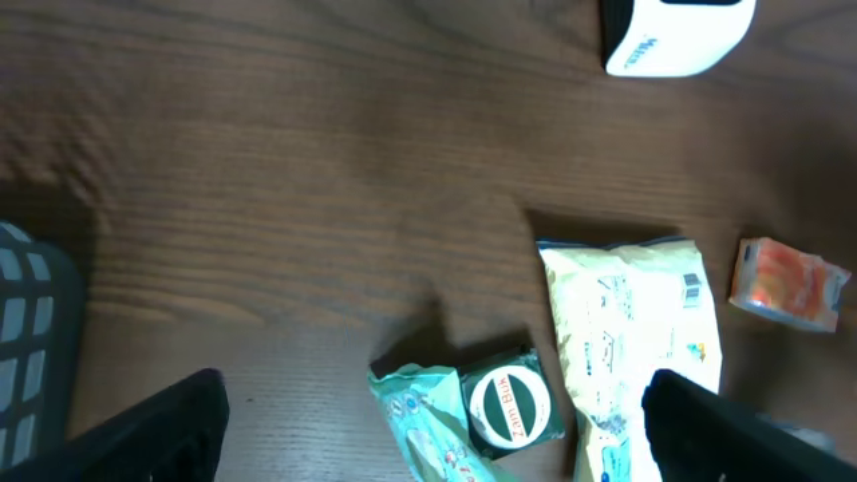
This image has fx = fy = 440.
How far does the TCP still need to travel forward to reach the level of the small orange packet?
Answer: 19.9 cm
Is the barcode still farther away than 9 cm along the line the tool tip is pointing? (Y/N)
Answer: Y
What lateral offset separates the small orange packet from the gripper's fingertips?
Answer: 25.9 cm right
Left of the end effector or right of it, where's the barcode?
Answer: right
